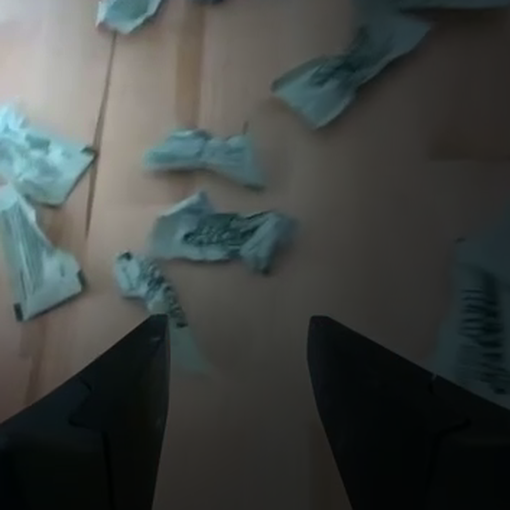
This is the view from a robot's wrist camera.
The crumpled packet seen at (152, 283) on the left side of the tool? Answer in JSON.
{"estimate": true}
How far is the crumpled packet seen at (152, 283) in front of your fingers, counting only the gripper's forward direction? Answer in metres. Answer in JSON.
{"estimate_m": 0.060}
